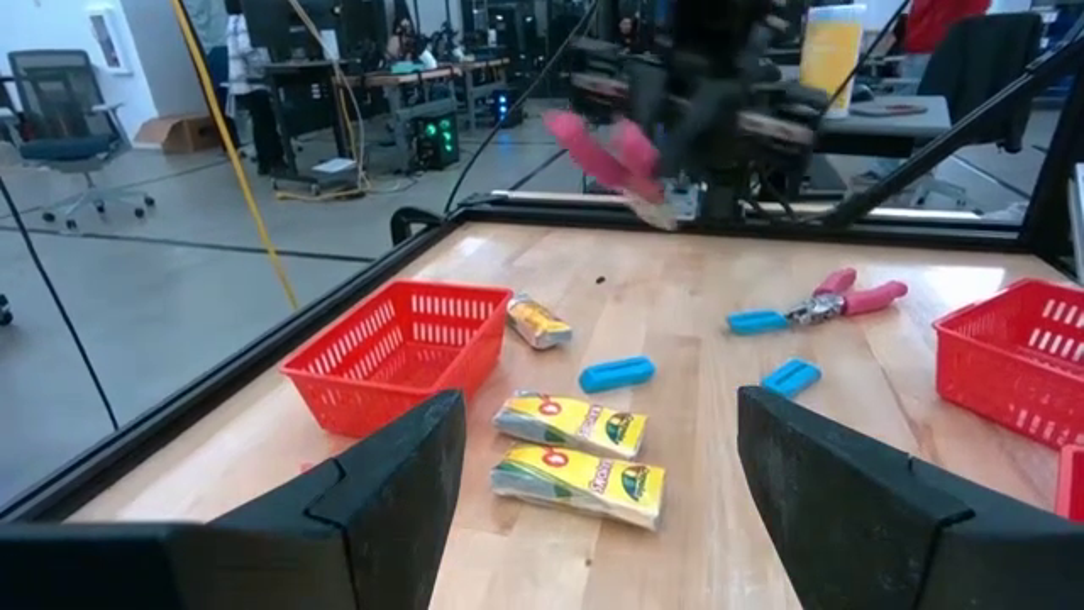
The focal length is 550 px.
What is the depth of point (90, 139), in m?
4.082
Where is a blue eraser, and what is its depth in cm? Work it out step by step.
Pixel: (619, 373)
Opposite edges: (579, 381), (654, 366)
Apparent size = √((654 − 579)² + (381 − 366)²) = 76 px
Actual size ≈ 5.9 cm
Distance = focal length × actual size / apparent size = 550 × 5.9 / 76 = 42.7 cm
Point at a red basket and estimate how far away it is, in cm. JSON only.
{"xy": [412, 346], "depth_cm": 46.9}
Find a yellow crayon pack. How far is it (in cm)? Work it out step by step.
Pixel: (547, 475)
Opposite edges: (499, 463), (661, 499)
Apparent size = √((661 − 499)² + (499 − 463)²) = 166 px
Actual size ≈ 9.1 cm
Distance = focal length × actual size / apparent size = 550 × 9.1 / 166 = 30.2 cm
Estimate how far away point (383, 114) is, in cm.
472.0
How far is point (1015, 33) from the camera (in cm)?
264.8
